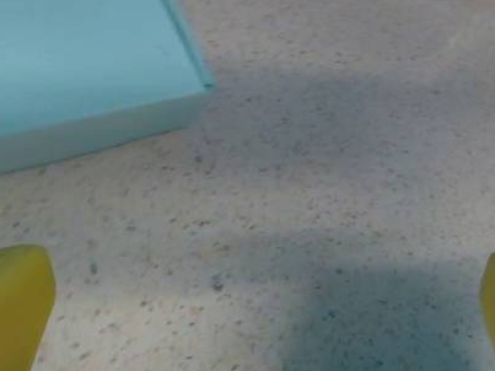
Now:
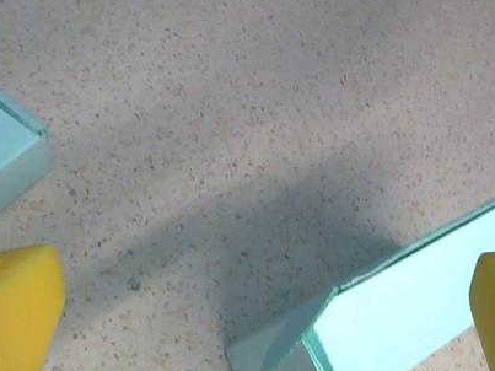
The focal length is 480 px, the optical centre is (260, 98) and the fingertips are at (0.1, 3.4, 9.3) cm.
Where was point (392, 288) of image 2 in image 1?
out of view
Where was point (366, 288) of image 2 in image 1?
out of view
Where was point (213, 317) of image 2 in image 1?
[277, 363]
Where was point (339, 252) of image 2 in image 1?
[424, 368]
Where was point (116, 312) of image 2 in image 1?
[189, 302]
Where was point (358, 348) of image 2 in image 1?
out of view
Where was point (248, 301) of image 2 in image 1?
[317, 367]
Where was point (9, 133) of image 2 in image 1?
[180, 72]
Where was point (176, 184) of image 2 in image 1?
[293, 205]
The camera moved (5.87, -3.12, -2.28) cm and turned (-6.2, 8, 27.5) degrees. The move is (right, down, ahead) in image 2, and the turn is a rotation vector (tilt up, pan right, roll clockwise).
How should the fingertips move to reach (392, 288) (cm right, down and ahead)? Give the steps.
Match in image 1: out of view, so can't triangulate
Depth ≈ 21.4 cm
Right of the camera = (x - centre x) · depth / focal length = (392 - 260) · 21.4 / 480 = 5.9 cm
Down from the camera = (y - centre y) · depth / focal length = (288 - 98) · 21.4 / 480 = 8.5 cm
From the fingertips = (right, down, depth) - fingertips = (5.9, 8.5, 21.4) - (0.1, 3.4, 9.3) = (5.8, 5.1, 12.1) cm
Between the fingers? no
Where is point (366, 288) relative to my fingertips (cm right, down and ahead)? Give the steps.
Match in image 1: out of view, so can't triangulate
Depth ≈ 21.0 cm
Right of the camera = (x - centre x) · depth / focal length = (366 - 260) · 21.0 / 480 = 4.6 cm
Down from the camera = (y - centre y) · depth / focal length = (288 - 98) · 21.0 / 480 = 8.3 cm
From the fingertips = (right, down, depth) - fingertips = (4.6, 8.3, 21.0) - (0.1, 3.4, 9.3) = (4.5, 4.9, 11.7) cm
Between the fingers? no
